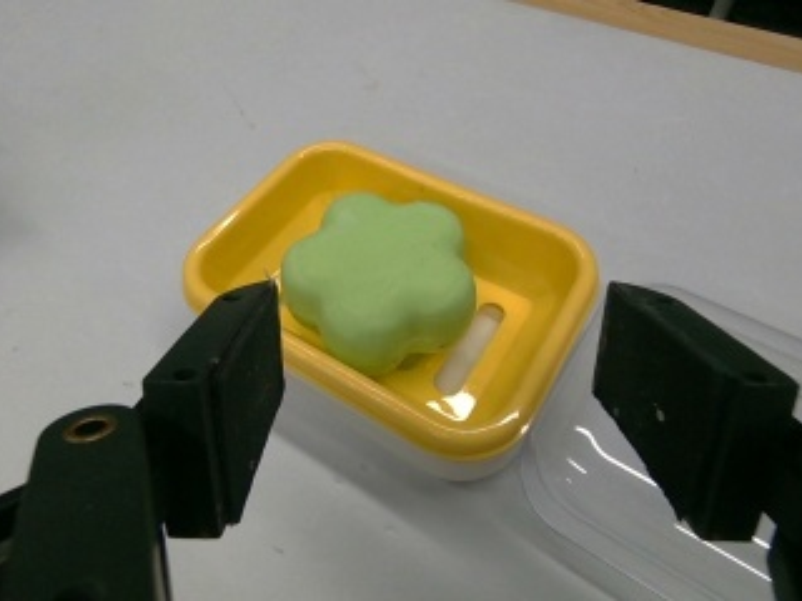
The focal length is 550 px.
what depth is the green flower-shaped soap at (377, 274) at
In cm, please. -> 17.1 cm.
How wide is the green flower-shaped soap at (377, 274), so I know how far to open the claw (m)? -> 0.063 m.
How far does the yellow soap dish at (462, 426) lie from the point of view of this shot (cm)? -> 15.3 cm.
